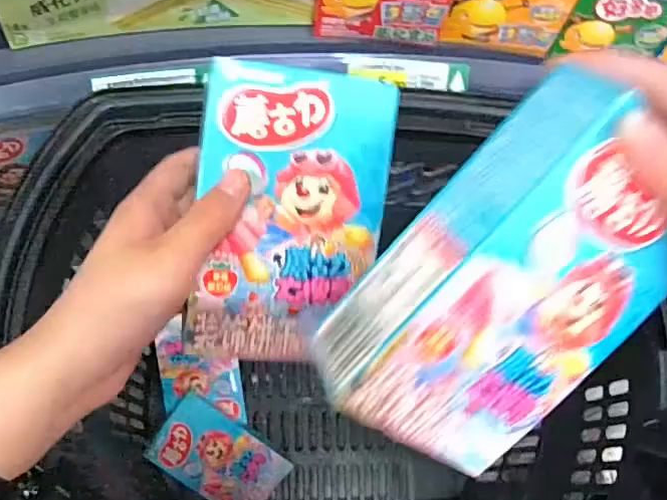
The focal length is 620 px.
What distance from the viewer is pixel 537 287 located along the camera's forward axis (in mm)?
192

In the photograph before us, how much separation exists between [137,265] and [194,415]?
397mm

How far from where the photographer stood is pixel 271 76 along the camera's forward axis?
26.6cm

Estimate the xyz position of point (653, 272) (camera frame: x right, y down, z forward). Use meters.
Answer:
(0.116, 0.003, 0.204)

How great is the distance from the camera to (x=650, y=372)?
0.43m

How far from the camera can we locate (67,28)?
41.6 centimetres

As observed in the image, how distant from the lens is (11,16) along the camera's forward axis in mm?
393

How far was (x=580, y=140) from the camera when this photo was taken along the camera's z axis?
172mm

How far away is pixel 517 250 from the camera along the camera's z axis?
0.18 m

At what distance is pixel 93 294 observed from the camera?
230 mm

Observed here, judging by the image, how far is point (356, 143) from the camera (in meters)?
0.28

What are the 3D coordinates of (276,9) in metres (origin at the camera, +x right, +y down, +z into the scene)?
(-0.038, -0.179, 0.432)

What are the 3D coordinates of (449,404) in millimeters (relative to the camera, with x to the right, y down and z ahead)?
(40, 52, 205)
